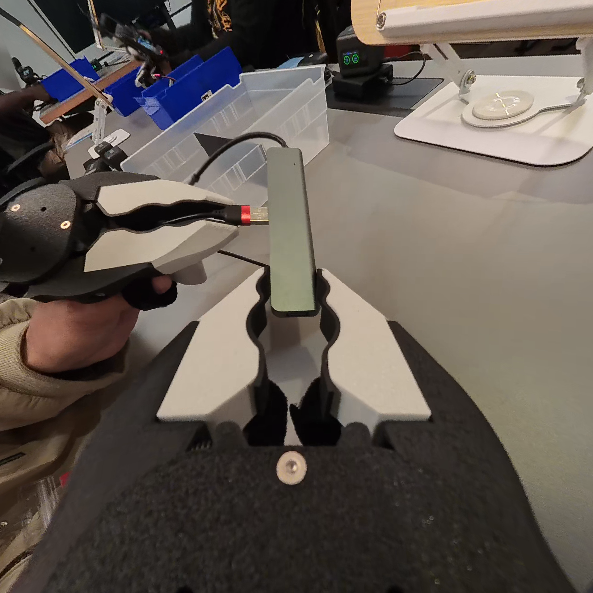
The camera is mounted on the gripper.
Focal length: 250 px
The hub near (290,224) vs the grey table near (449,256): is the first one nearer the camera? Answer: yes
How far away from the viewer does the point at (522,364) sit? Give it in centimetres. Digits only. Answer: 17.7
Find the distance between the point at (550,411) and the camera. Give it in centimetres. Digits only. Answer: 16.0
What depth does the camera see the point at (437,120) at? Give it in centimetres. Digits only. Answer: 35.6
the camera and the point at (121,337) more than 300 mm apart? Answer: no
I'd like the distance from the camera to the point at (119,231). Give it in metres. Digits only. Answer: 0.155
